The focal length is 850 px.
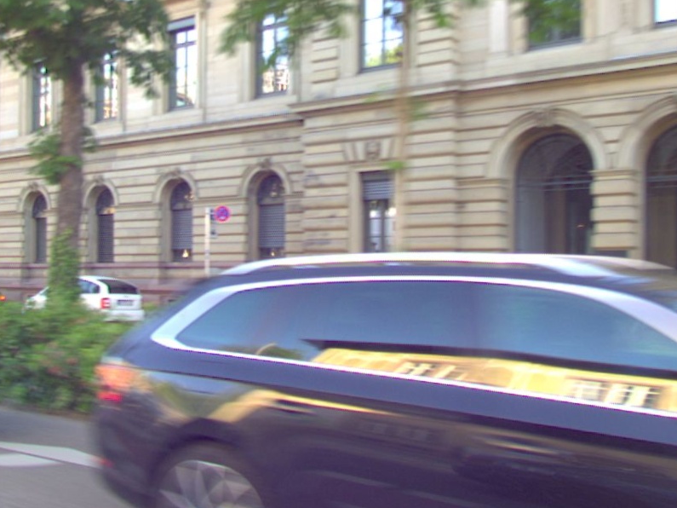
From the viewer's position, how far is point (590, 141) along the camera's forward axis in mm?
22040

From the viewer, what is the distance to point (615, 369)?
3850 millimetres

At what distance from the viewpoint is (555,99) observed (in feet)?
61.7

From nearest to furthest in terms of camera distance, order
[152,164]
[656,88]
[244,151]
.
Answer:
[656,88], [244,151], [152,164]

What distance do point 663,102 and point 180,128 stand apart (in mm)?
13405

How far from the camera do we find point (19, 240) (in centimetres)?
2970

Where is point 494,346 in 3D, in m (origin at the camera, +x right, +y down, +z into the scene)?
(0.55, 0.32, 3.14)

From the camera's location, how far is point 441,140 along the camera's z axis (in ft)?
65.6

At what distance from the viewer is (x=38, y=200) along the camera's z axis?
29773mm

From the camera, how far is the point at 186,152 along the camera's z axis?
2542 centimetres

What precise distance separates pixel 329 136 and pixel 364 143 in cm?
104

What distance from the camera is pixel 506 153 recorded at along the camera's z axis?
19.6m

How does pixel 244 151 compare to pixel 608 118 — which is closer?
pixel 608 118

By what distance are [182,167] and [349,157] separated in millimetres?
6532

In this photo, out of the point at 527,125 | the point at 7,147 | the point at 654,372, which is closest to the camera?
the point at 654,372

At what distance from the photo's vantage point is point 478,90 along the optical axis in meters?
19.7

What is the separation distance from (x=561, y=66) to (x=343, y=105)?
17.0ft

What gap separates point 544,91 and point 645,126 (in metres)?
2.21

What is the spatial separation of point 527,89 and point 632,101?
2.21m

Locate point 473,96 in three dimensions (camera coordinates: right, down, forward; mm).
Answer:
(3034, -3489, 19752)

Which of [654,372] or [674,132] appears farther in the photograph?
[674,132]

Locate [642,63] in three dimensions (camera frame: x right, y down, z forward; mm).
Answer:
(6021, -3709, 17656)

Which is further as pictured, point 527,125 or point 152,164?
point 152,164
